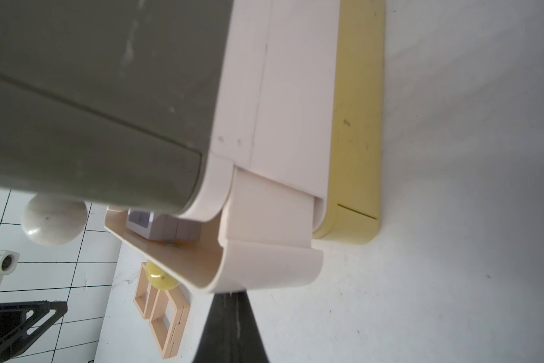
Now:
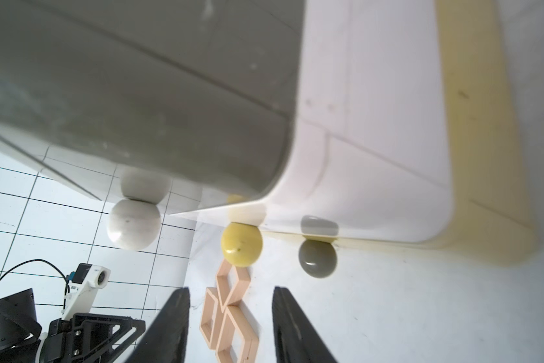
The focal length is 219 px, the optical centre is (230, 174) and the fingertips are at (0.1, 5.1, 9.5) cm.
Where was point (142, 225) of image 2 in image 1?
[65, 221]
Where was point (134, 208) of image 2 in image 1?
[55, 204]
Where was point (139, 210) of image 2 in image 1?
[61, 206]
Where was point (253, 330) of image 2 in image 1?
[185, 298]
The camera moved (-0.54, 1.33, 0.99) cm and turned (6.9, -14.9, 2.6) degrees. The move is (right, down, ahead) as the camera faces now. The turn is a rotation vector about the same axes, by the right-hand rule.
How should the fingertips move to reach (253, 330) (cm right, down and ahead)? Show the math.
In image 1: (185, 298)
Lens distortion: small
With the camera's turn undone = (185, 298) rotated by (-6.9, 14.9, -2.6) degrees = (248, 334)
Parallax in x = 248 − 253 = -5 px, too small to triangulate
Estimated depth ≈ 28.8 cm
Right of the camera ≈ 3.0 cm
Down from the camera ≈ 19.1 cm
Offset = (right, down, depth) − fingertips = (3.0, 19.1, 28.8) − (0.1, 5.1, 9.5) = (2.9, 14.0, 19.3) cm
Would the fingertips close on that exact spot? no
